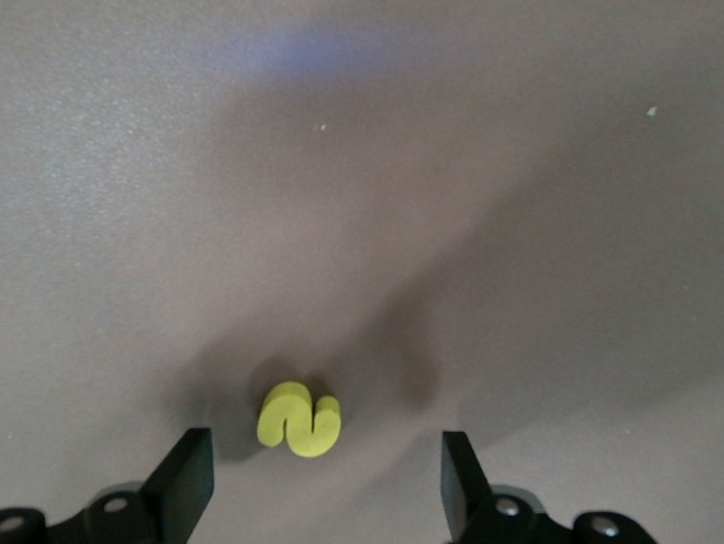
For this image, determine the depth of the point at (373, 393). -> It's about 15.6 centimeters away.
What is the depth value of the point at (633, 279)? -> The camera is 14.9 centimeters from the point at (633, 279).
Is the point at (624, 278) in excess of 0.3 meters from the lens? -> no
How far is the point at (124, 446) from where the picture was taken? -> Maybe 15.7 centimeters.
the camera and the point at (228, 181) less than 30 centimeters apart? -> yes
